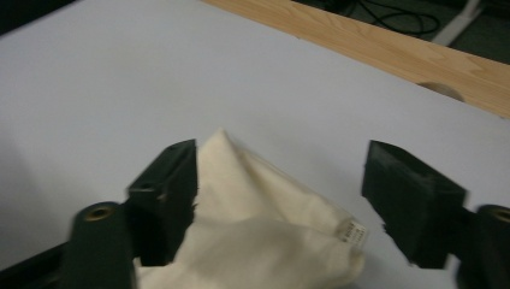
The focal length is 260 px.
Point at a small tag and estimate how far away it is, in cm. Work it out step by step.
Position in the image: (356, 231)
Edges: (346, 230), (365, 239)
Span in the image = √((365 - 346)² + (239 - 230)²) = 21 px
Physical span ≈ 1.3 cm
Depth = focal length × physical span / span in the image = 260 × 1.3 / 21 = 16.1 cm
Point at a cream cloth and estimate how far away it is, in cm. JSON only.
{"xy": [295, 229], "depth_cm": 16.0}
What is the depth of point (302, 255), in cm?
15.2
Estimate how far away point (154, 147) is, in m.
0.229
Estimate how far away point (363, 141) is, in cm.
20.5
